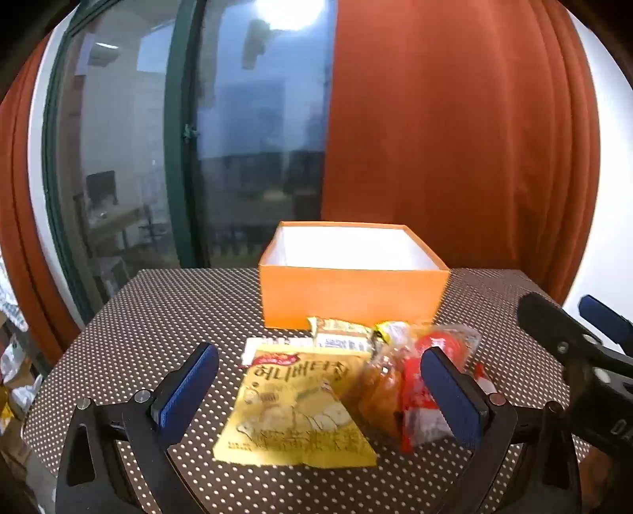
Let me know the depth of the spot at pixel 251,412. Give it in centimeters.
20 cm

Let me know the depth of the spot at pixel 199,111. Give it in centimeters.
55 cm

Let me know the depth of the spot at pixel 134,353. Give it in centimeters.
31 cm

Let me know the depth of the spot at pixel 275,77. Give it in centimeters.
52 cm

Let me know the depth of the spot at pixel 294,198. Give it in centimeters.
70 cm

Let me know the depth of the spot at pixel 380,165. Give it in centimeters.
53 cm

